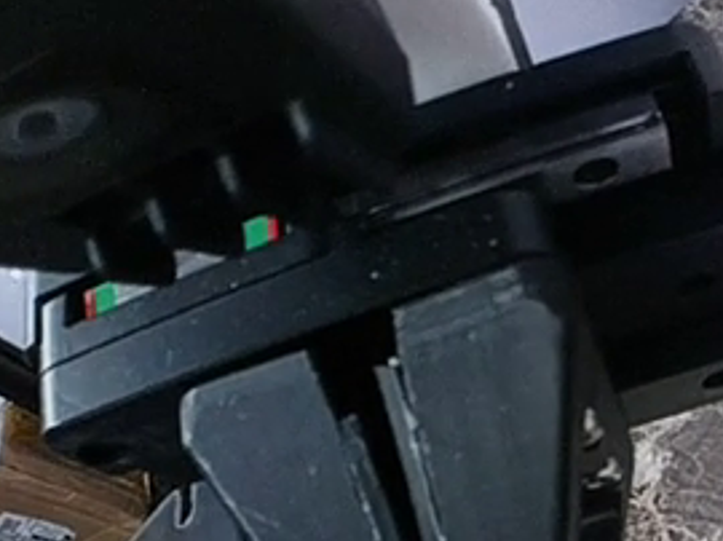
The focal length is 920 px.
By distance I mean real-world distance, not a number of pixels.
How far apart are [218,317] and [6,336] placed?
0.64 metres

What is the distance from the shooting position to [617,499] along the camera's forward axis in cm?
13.1

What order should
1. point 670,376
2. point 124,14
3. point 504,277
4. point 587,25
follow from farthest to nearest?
point 587,25
point 670,376
point 504,277
point 124,14

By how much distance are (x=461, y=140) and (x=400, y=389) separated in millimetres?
32

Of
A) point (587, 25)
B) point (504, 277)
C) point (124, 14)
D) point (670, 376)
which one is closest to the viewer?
point (124, 14)

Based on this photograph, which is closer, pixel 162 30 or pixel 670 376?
pixel 162 30

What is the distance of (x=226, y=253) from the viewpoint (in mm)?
111

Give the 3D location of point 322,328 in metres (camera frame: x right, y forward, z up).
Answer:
(-0.004, 0.105, -0.006)

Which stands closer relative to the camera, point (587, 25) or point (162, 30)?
point (162, 30)

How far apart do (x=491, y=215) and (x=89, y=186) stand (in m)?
0.05

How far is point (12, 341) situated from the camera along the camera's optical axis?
69.6 cm

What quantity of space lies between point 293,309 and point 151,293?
0.02 m

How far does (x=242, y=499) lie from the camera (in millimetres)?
102

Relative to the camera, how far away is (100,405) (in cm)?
11.2

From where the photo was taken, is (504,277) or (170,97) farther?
(504,277)

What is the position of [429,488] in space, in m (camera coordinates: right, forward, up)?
(0.007, 0.095, -0.023)

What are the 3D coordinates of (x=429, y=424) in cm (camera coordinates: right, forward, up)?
(0.7, 9.7, -1.6)

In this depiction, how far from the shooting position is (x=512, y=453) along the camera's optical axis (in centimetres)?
9.5

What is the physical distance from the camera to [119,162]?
5.7 cm

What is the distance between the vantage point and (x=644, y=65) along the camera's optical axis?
108 mm

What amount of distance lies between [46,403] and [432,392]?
0.172 feet

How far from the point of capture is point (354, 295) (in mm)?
104

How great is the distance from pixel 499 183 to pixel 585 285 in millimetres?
22
